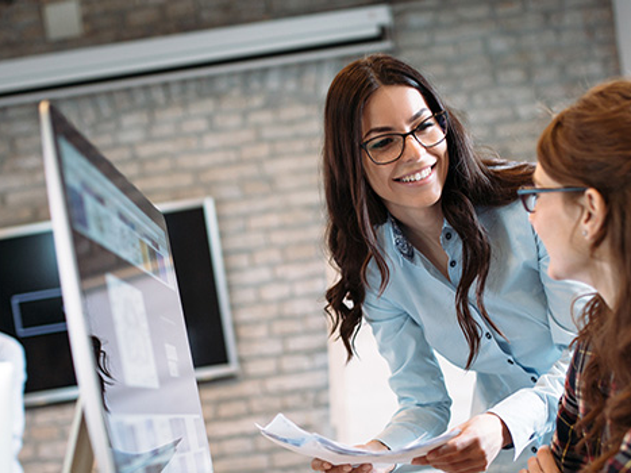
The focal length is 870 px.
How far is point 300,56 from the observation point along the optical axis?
4.36 meters

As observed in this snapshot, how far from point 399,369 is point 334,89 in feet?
1.99

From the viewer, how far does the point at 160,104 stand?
4587mm

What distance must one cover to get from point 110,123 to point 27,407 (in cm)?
154

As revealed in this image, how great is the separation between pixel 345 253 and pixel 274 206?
8.84 ft

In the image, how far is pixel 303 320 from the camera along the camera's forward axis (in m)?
4.52

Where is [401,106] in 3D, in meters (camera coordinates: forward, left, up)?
(1.68, -0.17, 0.25)

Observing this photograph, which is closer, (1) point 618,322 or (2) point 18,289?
(1) point 618,322

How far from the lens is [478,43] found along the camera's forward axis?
4.46 metres

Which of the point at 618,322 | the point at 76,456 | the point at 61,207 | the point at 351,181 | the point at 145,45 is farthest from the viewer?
the point at 145,45

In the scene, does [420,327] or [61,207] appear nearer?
[61,207]

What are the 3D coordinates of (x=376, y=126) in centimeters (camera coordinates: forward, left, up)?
(169, -12, 21)

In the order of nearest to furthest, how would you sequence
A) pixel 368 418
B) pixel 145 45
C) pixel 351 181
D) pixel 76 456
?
pixel 76 456
pixel 351 181
pixel 368 418
pixel 145 45

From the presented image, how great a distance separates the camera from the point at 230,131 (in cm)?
457

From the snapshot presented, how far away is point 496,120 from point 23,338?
2676mm

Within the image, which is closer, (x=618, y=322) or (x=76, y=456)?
(x=618, y=322)

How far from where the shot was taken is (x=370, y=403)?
3.00 metres

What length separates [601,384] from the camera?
1230mm

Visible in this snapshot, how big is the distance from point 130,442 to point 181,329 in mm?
502

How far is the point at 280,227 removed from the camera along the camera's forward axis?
452cm

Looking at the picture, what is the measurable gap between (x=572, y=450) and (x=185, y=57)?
11.1 feet

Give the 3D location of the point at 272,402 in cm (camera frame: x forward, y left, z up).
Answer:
(451, 22, -85)

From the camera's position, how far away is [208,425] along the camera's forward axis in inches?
178
